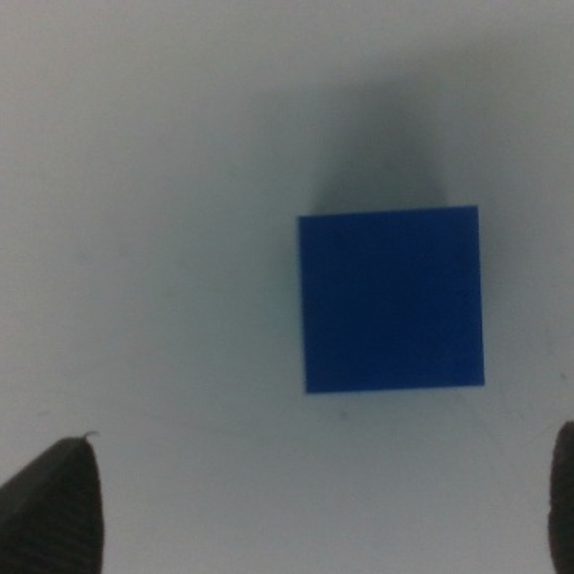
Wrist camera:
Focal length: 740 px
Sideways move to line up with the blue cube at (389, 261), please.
Roughly 21 mm to the right.
